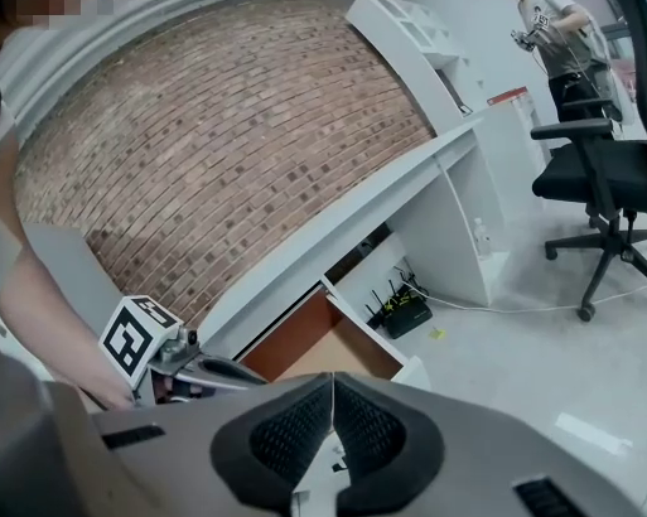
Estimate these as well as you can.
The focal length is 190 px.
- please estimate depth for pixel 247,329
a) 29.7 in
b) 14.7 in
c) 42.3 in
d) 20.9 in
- b) 14.7 in
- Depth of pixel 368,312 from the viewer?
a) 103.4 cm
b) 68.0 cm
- a) 103.4 cm
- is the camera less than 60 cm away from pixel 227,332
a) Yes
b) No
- a) Yes
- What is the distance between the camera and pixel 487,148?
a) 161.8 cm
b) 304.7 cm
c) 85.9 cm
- c) 85.9 cm
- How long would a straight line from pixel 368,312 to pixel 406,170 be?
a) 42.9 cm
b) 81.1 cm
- b) 81.1 cm
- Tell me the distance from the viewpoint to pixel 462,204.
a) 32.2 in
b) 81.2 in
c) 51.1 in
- a) 32.2 in
